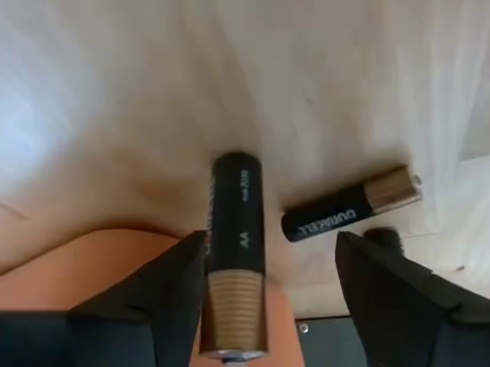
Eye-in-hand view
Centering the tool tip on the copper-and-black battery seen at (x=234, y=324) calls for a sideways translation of 0.5 inches left.
